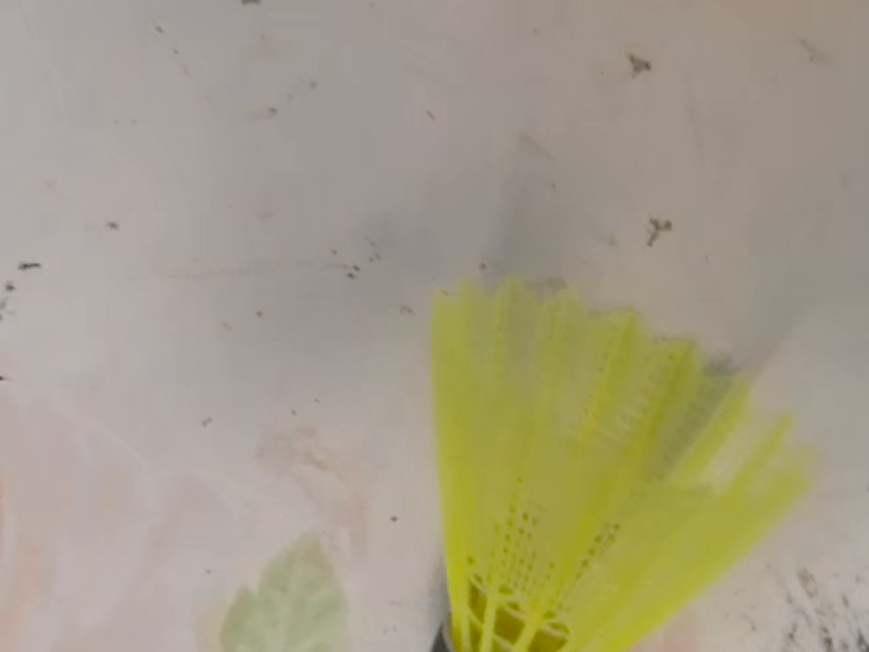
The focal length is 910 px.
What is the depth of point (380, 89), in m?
0.206
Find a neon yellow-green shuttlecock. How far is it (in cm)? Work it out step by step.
Location: (624, 478)
Edges: (441, 499), (806, 477)
Size in the image = sqrt((806 - 441)**2 + (499 - 477)**2) = 366 px
Real size ~ 6.8 cm
Distance = focal length * real size / size in the image = 910 * 6.8 / 366 = 16.9 cm
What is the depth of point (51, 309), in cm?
22.5
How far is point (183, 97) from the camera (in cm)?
22.2
